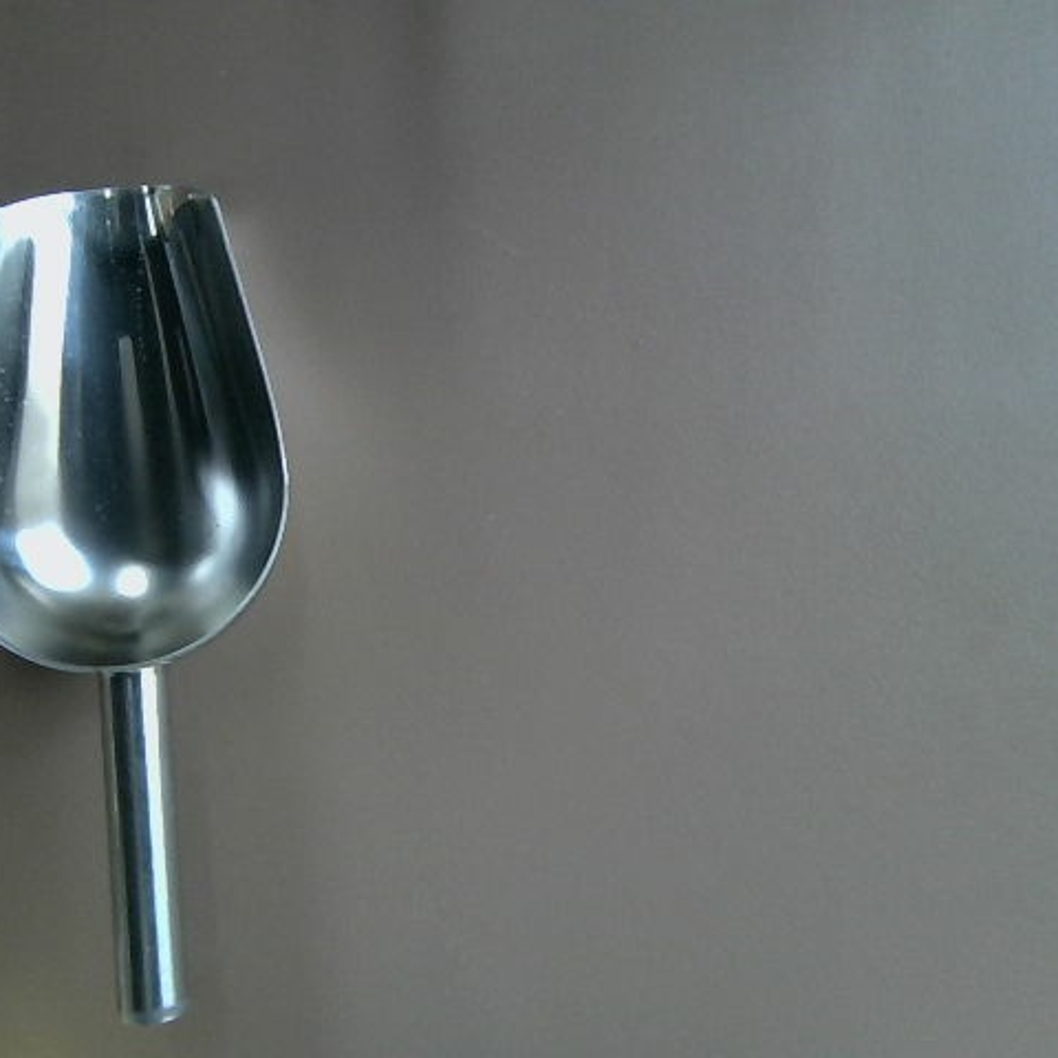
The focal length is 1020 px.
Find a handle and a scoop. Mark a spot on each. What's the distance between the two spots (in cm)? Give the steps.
Handle: at (142, 847), depth ≈ 29.3 cm
Scoop: at (104, 488), depth ≈ 29.2 cm
Gap across the image ≈ 10.4 cm
Depth gap = 29.3 − 29.2 = 0.1 cm
Straight-line distance = √(gap across the image² + depth gap²) = √(10.4² + 0.1²) = 10.4 cm
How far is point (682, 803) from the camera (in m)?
0.33
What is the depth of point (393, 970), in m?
0.33
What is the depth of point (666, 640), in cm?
32.4
